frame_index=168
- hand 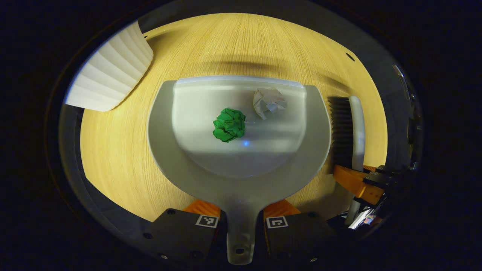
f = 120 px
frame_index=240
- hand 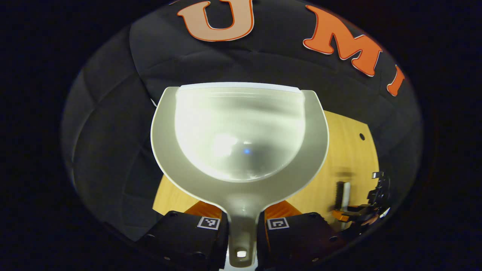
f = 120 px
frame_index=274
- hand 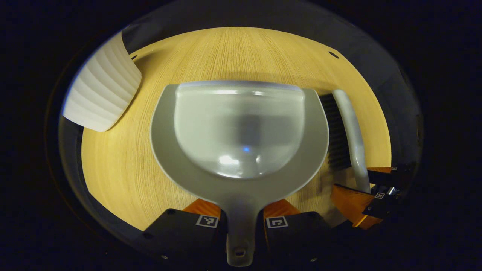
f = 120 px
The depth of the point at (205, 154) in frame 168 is 152mm.
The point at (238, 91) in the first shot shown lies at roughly 153mm from the camera.
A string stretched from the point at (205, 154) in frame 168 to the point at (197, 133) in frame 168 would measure 33mm.
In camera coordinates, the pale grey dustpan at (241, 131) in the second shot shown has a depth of 158mm.
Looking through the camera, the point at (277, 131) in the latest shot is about 149mm away.
